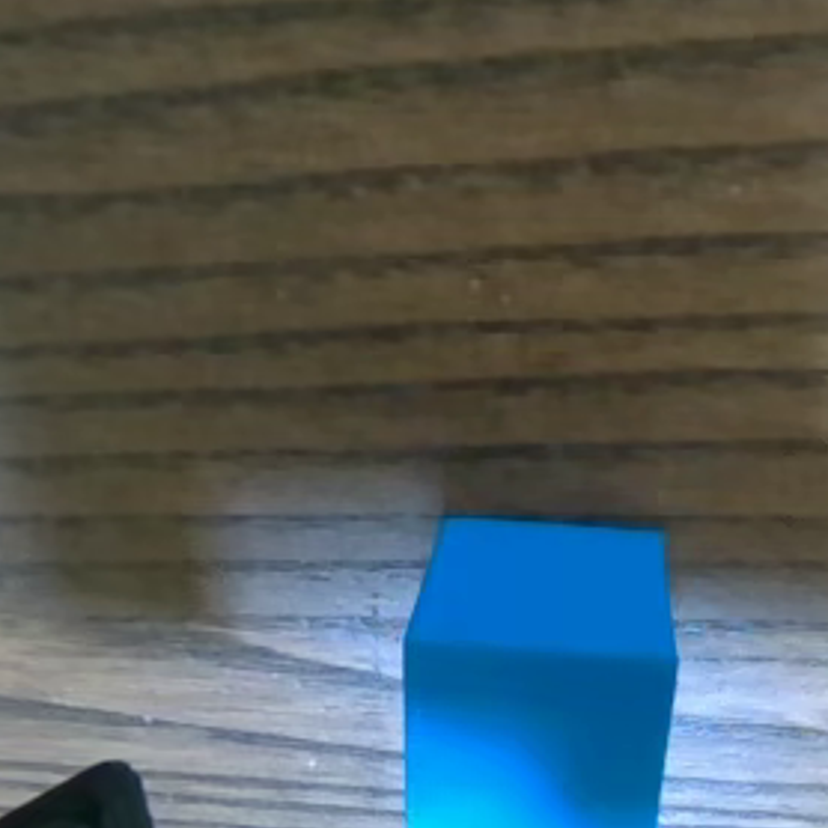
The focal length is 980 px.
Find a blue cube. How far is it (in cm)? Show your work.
Location: (540, 689)
Endpoints: (404, 679), (674, 695)
Span in the image = √((674 − 404)² + (695 − 679)²) = 270 px
Physical span ≈ 2.6 cm
Distance from the camera = focal length × physical span / span in the image = 980 × 2.6 / 270 = 9.4 cm
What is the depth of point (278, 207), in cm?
9.9
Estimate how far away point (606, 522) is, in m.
0.113
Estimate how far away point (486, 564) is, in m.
0.103
